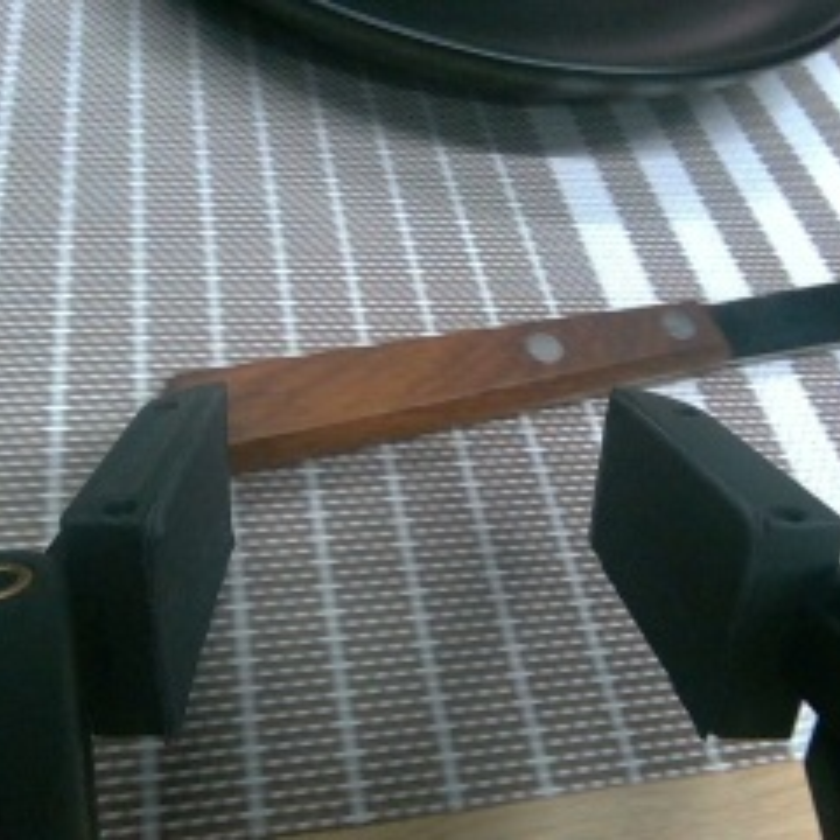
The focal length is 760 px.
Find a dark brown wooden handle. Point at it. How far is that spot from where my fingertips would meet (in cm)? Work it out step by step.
Where the fingertips would meet: at (415, 463), depth: about 11.2 cm
Dark brown wooden handle: at (323, 404), depth: about 12.0 cm
Ahead = object depth - fingertip depth = 12.0 - 11.2 = 0.8 cm
Right of the fingertips: about -1.4 cm
Down from the fingertips: about -0.9 cm
Total distance = sqrt(ahead^2 + right^2 + down^2) = sqrt(0.8^2 + (-1.4)^2 + (-0.9)^2) = 1.8 cm
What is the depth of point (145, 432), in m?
0.083
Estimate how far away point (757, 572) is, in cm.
7.0
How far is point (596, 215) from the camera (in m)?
0.161
